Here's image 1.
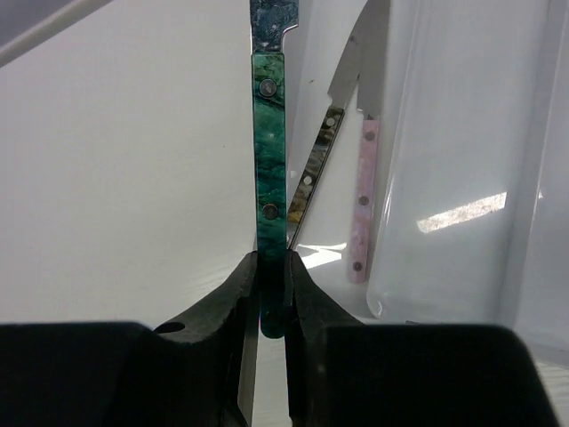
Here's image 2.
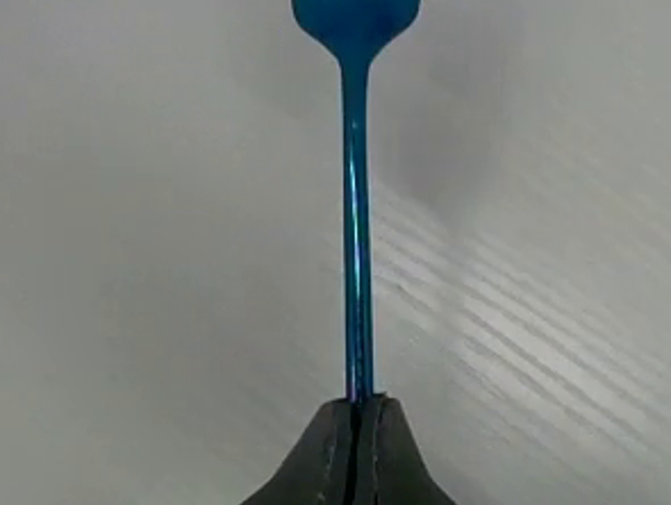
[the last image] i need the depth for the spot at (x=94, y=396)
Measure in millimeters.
222 millimetres
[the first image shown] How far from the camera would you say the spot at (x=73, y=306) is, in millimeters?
335 millimetres
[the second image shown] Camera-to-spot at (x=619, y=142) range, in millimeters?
205 millimetres
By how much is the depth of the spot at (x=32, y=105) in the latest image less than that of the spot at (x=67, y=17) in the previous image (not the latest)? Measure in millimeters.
149 millimetres
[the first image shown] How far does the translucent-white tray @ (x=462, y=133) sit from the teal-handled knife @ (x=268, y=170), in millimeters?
163 millimetres
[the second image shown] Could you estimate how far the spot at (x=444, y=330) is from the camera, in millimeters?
203 millimetres
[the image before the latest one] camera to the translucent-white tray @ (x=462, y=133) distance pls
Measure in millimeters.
233 millimetres
